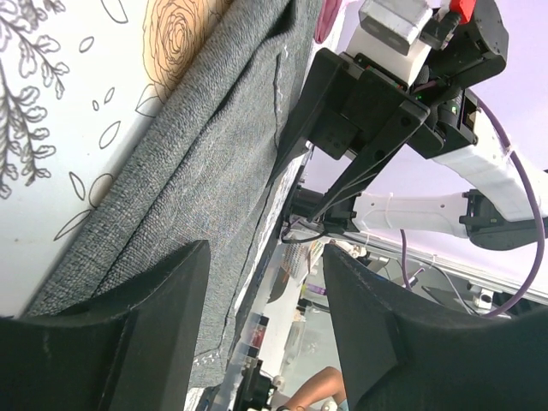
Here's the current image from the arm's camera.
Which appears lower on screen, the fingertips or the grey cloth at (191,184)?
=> The fingertips are lower in the 2D image.
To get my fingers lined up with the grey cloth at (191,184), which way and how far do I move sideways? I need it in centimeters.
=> Should be 2.7 cm left.
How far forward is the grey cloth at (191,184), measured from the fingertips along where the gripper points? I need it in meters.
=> Looks like 0.006 m.
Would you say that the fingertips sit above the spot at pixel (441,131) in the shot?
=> No.
